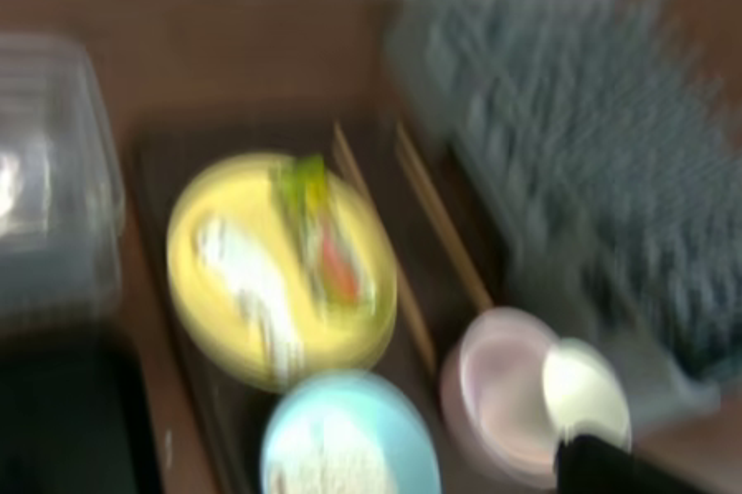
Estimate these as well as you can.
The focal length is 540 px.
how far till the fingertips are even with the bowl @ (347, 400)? 225 millimeters.
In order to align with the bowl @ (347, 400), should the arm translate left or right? Right, that's it.
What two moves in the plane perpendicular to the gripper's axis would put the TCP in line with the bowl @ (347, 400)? It's 32 millimeters to the right and 173 millimeters down in the gripper's frame.
